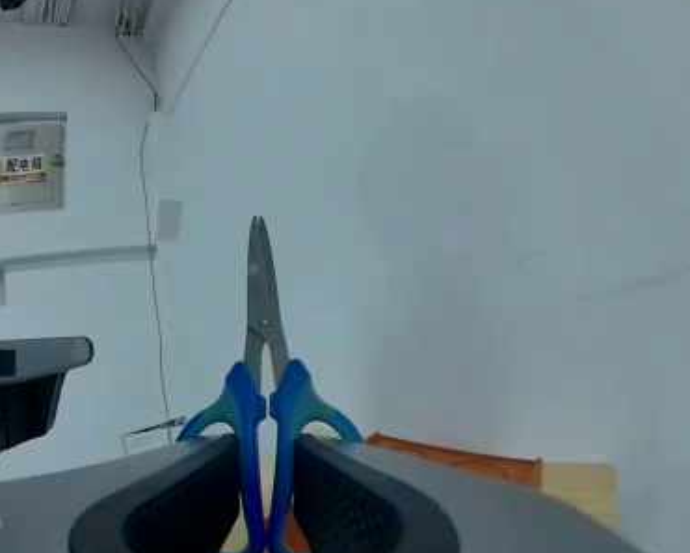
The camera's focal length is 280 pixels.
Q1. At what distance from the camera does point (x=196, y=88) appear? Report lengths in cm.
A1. 91.8 cm

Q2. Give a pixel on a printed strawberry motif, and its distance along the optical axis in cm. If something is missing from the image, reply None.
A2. None

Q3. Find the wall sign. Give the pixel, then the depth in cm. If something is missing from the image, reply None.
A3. (x=21, y=166), 65.4 cm

